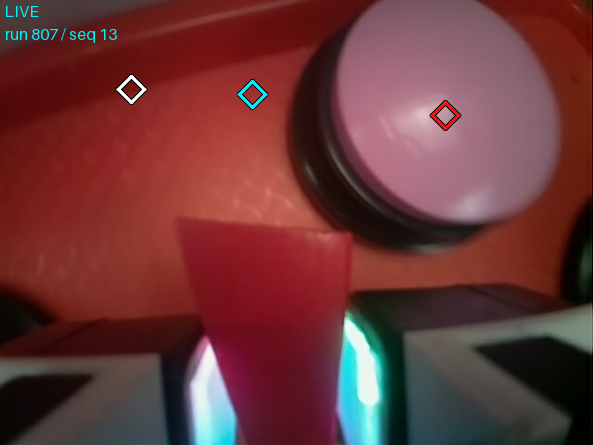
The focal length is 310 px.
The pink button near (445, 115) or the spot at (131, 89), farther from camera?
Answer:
The spot at (131, 89).
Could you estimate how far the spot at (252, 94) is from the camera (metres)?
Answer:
0.109 m.
